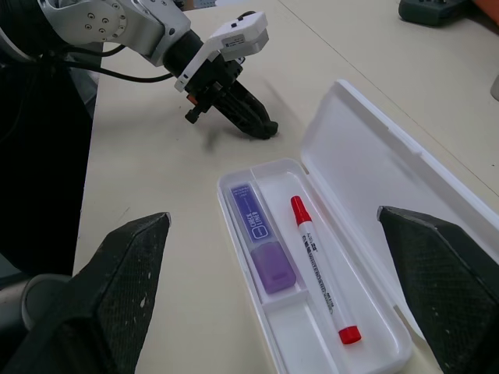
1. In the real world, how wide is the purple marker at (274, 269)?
0.9 in.
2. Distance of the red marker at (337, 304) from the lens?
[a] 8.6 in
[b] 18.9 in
[a]
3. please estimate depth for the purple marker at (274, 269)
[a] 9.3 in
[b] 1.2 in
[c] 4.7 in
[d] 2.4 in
[a]
